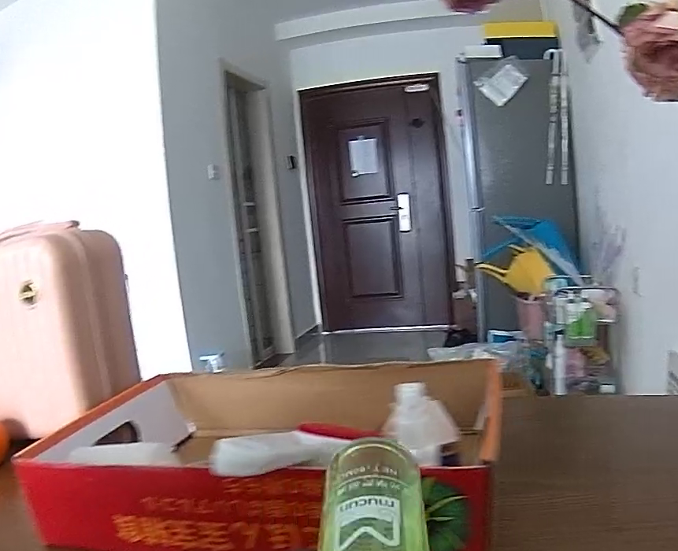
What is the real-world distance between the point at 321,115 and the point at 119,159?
2335 millimetres

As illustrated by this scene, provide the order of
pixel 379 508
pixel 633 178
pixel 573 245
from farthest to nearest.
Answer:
pixel 573 245 → pixel 633 178 → pixel 379 508

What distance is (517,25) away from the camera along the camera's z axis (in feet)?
9.716

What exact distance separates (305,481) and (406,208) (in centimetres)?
459.1

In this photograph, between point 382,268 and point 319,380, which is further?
point 382,268

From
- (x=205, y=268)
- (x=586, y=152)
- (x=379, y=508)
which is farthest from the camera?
(x=205, y=268)

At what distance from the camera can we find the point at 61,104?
9.689 feet

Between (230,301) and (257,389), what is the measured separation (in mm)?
3043

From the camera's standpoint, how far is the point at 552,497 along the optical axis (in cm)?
36.5

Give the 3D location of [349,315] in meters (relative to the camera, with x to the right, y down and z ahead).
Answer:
(0.087, 0.340, 5.022)

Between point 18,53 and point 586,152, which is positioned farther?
point 18,53

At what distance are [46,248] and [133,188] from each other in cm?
248.8

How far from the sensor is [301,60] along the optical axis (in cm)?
483.9

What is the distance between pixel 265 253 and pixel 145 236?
1.423 m

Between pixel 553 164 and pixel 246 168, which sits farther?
pixel 246 168

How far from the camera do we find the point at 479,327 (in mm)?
3142

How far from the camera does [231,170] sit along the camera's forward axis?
3724mm

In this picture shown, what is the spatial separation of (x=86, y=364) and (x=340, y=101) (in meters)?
4.538

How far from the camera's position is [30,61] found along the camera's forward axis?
117.63 inches

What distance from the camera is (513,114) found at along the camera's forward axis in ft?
9.460

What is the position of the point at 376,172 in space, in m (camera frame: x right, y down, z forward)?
(0.301, -0.863, 4.835)

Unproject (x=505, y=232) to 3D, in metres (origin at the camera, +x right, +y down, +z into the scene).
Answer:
(0.806, -0.233, 2.822)

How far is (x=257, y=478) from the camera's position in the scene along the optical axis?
0.304 m
